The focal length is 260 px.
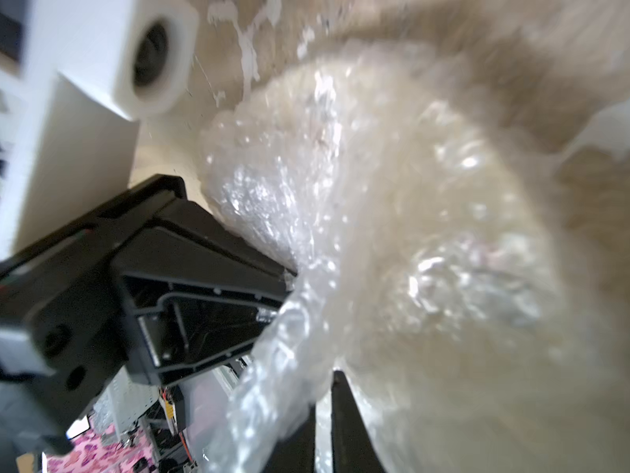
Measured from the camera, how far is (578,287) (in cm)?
6.1

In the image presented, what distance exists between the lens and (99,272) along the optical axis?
0.279 feet

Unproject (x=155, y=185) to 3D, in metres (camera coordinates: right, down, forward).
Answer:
(-0.080, -0.024, 0.135)

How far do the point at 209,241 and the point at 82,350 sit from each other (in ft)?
0.16

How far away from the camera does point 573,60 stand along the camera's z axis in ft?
0.18

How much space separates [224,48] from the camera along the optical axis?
0.490 feet

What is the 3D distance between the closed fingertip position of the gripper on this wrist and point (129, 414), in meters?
0.84

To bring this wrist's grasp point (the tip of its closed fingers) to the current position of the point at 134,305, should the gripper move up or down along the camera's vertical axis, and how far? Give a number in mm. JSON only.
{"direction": "up", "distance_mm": 28}

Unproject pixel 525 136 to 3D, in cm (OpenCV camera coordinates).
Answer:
(5.0, -2.2, 6.2)

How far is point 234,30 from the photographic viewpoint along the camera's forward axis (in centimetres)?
13.8

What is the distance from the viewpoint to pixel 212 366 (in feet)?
0.38

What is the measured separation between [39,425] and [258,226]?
0.290ft

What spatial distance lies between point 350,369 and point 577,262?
68 millimetres

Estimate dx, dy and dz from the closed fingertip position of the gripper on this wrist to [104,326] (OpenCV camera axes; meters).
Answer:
(-0.078, -0.020, 0.001)

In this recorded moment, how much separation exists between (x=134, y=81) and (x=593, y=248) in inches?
4.88

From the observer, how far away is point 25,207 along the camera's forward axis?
0.08 meters

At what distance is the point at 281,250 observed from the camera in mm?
102

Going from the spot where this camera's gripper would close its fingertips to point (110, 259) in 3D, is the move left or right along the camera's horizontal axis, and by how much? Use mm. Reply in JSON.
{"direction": "left", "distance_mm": 69}

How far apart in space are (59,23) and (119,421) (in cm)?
86.9

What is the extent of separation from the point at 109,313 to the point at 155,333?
0.02 metres

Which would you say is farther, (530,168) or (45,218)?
(45,218)

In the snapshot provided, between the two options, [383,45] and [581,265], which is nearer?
[581,265]

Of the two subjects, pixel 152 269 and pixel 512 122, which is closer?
pixel 512 122

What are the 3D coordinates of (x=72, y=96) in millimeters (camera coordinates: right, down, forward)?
(-66, -35, 73)

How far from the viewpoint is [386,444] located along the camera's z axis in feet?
0.33
